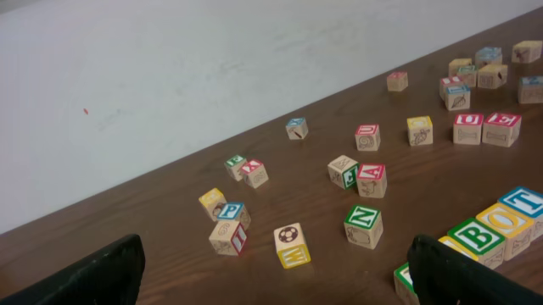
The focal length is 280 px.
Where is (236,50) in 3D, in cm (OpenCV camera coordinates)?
(-7.7, -20.8, 55.8)

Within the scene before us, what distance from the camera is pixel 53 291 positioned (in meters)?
0.062

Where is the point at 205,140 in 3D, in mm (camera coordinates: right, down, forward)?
(-152, -28, 616)

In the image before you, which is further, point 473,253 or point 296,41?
point 296,41

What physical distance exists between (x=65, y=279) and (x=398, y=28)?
0.737 m

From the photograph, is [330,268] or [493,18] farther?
[493,18]

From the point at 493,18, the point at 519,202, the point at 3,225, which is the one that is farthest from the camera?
the point at 493,18

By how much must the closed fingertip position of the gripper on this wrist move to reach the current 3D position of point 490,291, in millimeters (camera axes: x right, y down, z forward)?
(48, -4, -37)

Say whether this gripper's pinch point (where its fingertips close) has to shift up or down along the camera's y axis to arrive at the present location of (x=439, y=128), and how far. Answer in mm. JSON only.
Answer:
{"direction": "up", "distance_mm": 71}

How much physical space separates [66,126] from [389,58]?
71.3 centimetres

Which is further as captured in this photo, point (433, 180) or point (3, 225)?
point (3, 225)

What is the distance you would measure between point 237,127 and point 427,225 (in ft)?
1.439

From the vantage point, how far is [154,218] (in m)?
0.448

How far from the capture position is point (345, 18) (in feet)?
1.946

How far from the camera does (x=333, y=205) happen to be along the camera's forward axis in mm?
348

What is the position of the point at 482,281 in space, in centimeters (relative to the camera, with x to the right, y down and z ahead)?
(4.7, 2.9, 6.2)

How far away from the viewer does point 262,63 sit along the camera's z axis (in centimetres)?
58.3

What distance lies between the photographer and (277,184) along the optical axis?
1.390 feet

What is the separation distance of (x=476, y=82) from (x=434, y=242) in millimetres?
523

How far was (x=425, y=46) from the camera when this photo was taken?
2.213 feet

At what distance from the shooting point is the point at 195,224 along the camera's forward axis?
0.399 metres

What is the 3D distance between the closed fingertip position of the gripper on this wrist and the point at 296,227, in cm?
20.5

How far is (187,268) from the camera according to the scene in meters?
0.333

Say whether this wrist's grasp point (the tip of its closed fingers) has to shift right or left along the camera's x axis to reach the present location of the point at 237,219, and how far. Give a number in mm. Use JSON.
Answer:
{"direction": "left", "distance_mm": 44}

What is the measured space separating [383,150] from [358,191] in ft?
0.313

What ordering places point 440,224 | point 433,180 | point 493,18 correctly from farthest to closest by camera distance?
point 493,18, point 433,180, point 440,224

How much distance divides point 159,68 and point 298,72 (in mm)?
288
